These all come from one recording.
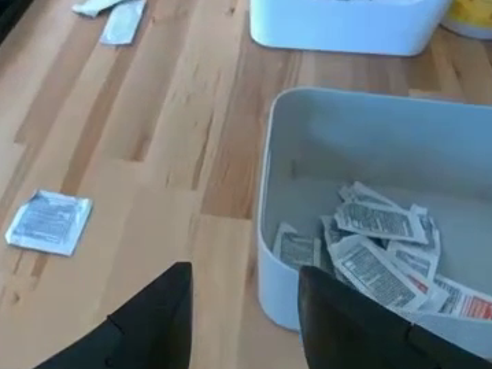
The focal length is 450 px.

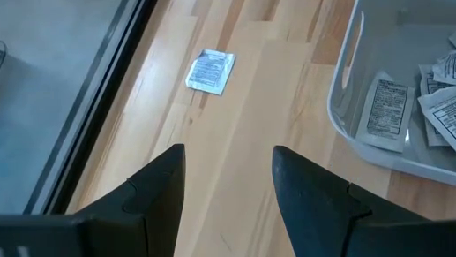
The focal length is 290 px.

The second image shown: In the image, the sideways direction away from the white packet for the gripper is left.
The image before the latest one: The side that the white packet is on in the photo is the left.
